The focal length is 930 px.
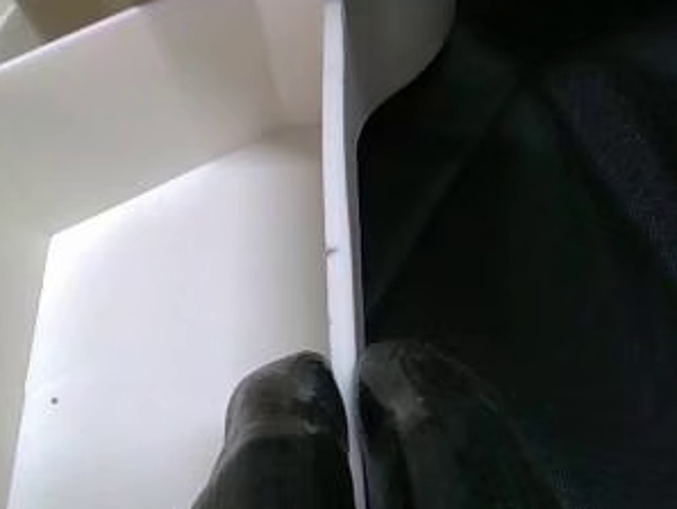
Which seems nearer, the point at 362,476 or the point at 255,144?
the point at 362,476

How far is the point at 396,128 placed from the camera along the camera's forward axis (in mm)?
162

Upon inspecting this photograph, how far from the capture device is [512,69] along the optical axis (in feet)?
0.543

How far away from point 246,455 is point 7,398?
0.262ft

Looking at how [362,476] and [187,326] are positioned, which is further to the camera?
[187,326]

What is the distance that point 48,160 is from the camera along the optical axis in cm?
15.3

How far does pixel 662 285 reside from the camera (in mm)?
138

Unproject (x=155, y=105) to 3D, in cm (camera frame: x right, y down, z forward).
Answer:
(-3.1, -2.5, 15.5)

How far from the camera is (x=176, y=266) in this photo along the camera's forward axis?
154 mm

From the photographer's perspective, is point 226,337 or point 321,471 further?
point 226,337

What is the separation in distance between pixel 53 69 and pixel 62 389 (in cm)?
5.0

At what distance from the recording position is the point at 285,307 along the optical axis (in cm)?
14.3

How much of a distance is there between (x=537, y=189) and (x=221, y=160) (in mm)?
55

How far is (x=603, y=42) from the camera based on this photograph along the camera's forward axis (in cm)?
16.6

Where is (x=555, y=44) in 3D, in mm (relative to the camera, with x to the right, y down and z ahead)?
(37, -37, 167)

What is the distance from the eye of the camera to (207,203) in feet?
0.529

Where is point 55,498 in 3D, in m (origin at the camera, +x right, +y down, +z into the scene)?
(-0.042, 0.036, 0.131)

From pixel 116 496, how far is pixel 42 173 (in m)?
0.057

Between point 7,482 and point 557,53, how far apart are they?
11.6 cm

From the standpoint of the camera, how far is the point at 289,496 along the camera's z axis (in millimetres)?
67
